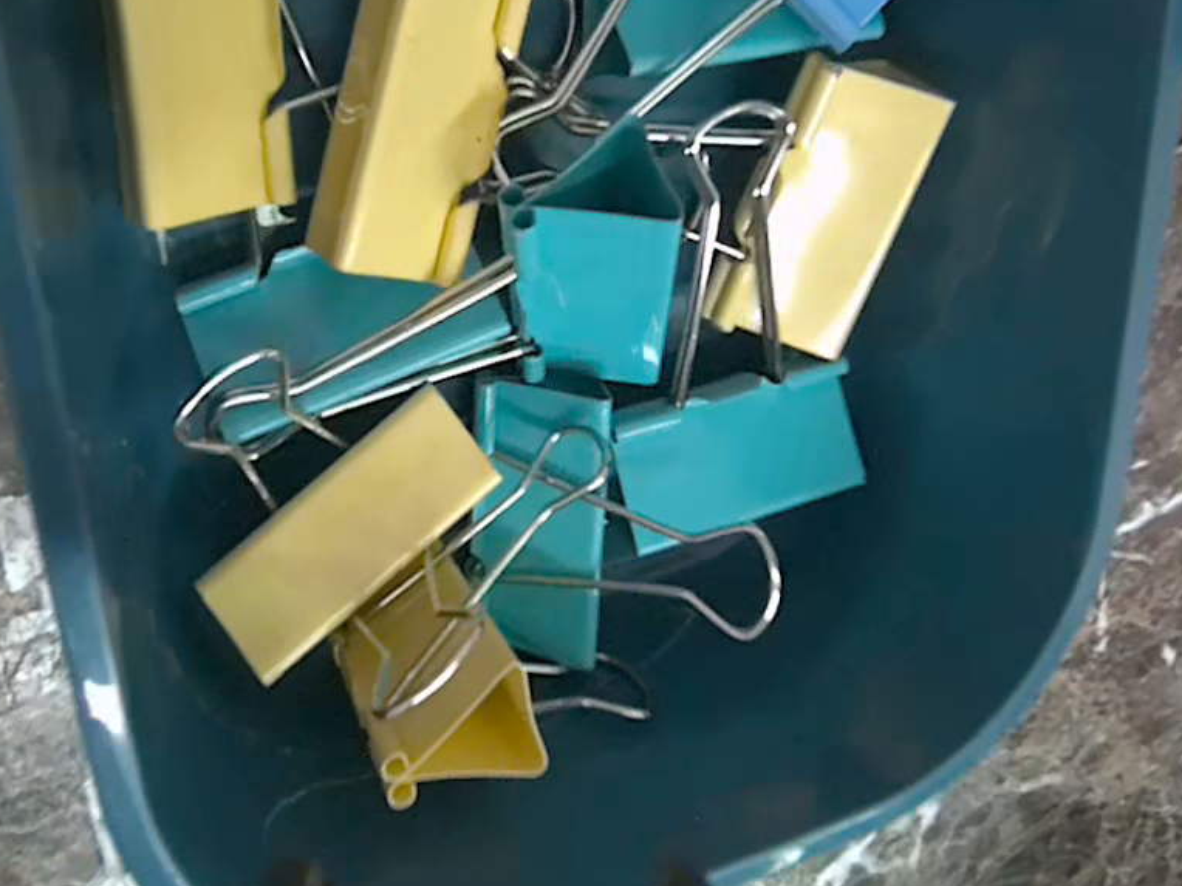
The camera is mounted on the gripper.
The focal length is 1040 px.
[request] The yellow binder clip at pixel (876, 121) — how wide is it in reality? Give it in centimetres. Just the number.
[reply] 2.5
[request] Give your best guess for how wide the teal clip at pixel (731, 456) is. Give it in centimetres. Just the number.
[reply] 2.7
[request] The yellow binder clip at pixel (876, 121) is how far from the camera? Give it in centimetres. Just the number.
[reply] 18.2
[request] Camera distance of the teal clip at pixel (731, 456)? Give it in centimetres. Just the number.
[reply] 20.1
